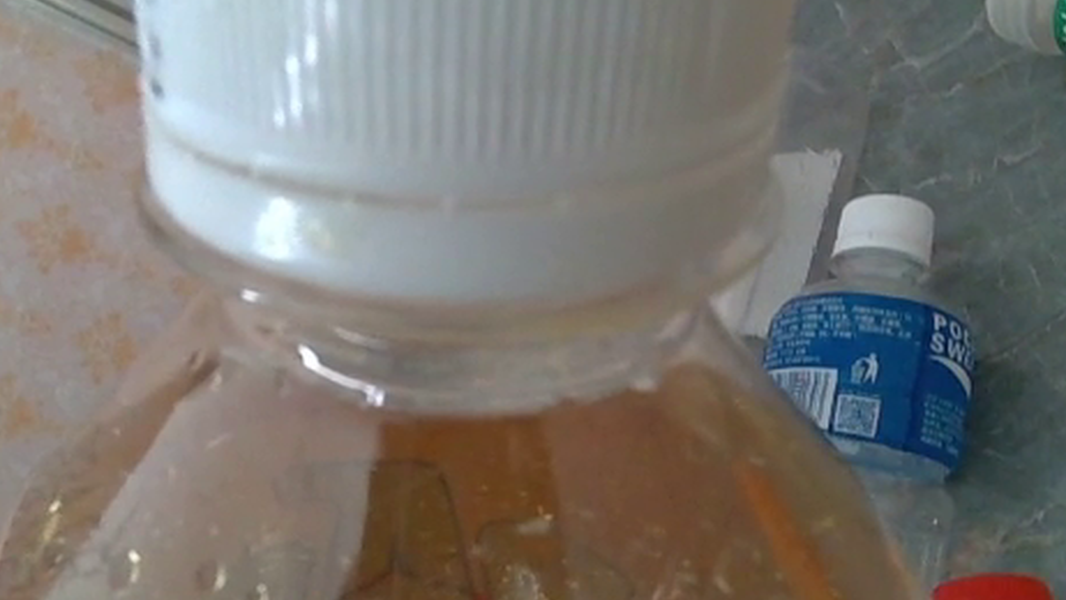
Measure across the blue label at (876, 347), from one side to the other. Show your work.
True size: about 4.7 cm
Edges: (853, 440), (890, 295)
Size in pixels = sqrt((890 - 853)^2 + (440 - 295)^2) = 150 px
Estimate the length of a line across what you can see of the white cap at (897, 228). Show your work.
True size: about 2.9 cm
Edges: (842, 222), (933, 233)
Size in pixels = sqrt((933 - 842)^2 + (233 - 222)^2) = 92 px
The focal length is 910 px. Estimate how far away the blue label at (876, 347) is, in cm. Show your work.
Depth = focal length * true size / size in pixels = 910 * 4.7 / 150 = 28.5 cm
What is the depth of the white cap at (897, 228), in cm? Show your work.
Depth = focal length * true size / size in pixels = 910 * 2.9 / 92 = 28.7 cm
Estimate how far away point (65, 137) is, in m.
0.714
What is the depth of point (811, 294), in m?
0.295
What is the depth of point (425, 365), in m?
0.066
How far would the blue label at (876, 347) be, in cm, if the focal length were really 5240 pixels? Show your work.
Depth = focal length * true size / size in pixels = 5240 * 4.7 / 150 = 164.2 cm
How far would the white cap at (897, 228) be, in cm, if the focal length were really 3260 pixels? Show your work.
Depth = focal length * true size / size in pixels = 3260 * 2.9 / 92 = 102.8 cm
